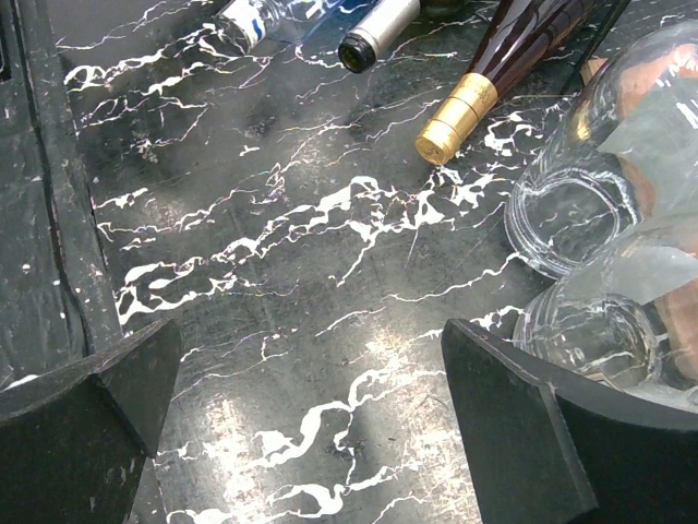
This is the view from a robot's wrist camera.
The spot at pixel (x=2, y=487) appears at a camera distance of 6.2 cm.
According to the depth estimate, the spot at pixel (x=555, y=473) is 8.1 cm from the camera.
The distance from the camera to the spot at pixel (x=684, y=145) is 21.9 cm.
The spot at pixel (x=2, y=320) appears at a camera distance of 33.2 cm.
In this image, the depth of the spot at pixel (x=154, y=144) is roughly 38.1 cm.
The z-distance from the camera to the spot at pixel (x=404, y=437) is 30.9 cm.
